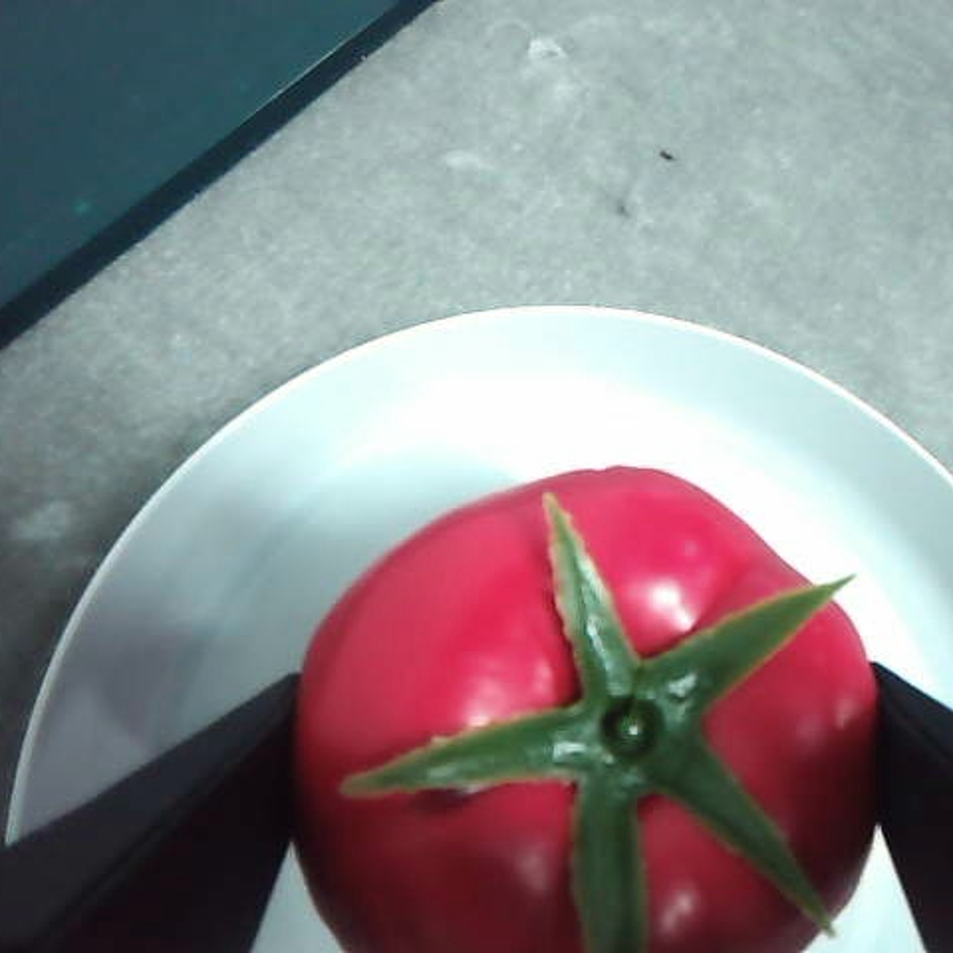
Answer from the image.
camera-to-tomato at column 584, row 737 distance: 0.099m
